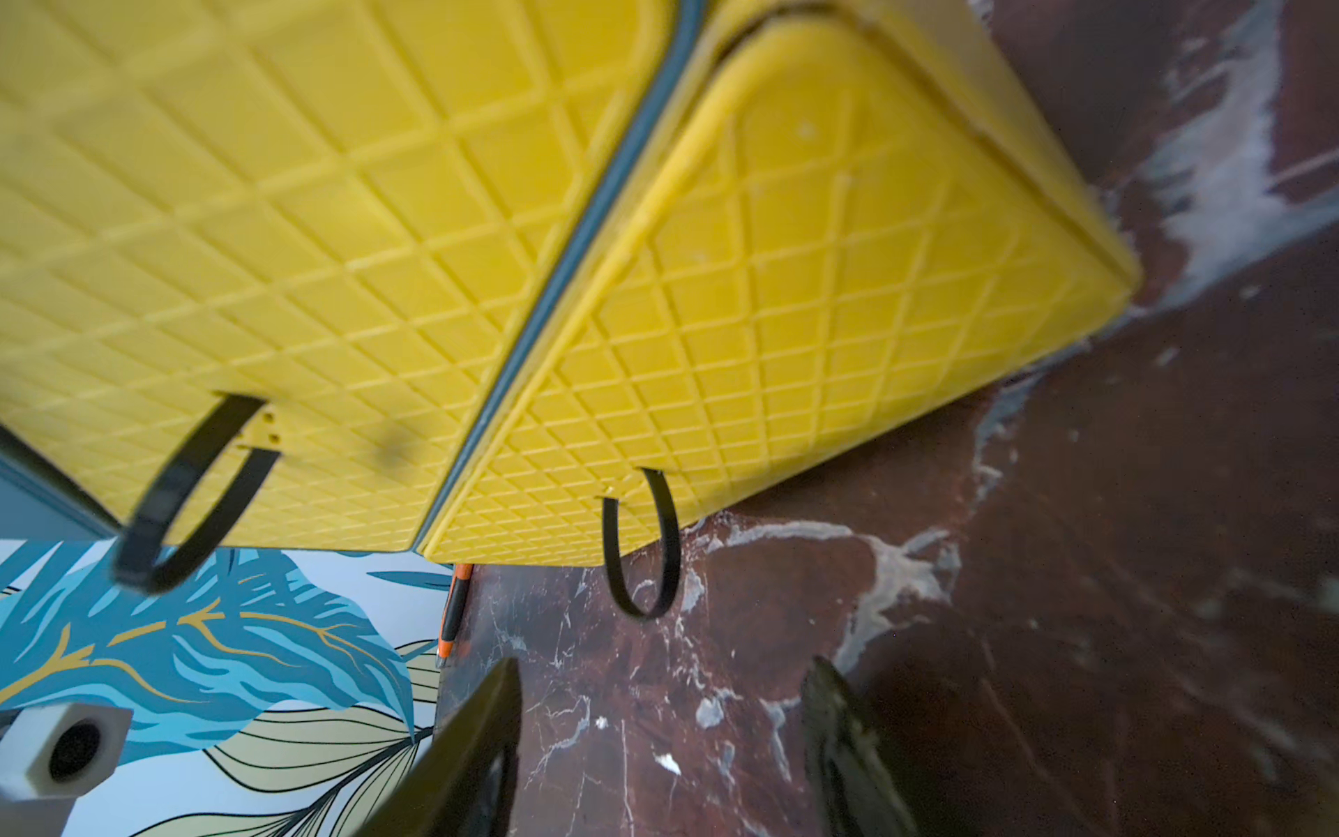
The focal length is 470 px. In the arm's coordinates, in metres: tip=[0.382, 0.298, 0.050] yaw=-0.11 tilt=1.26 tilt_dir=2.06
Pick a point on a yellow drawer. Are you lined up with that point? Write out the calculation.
Yellow drawer: pixel (844, 263)
Spot straight below the gripper: (796, 678)
Gap right in the image ~ 0.068 m
Gap up in the image ~ 0.043 m
Image right, in the arm's axes = (cos(yaw), sin(yaw)) = (cos(-0.11), sin(-0.11)) = (0.994, -0.110)
Image up, in the arm's axes = (-sin(yaw), cos(yaw)) = (0.110, 0.994)
Move = gap right * image right + gap up * image up = 0.068 * (0.994, -0.110) + 0.043 * (0.110, 0.994) = (0.072, 0.035) m
Target = tip + move = (0.382, 0.298) + (0.072, 0.035) = (0.454, 0.333) m
Distance to move = sqrt(0.072**2 + 0.035**2) = 0.080 m
Lined up (within 0.02 m)? 0.080 >= 0.02, so no
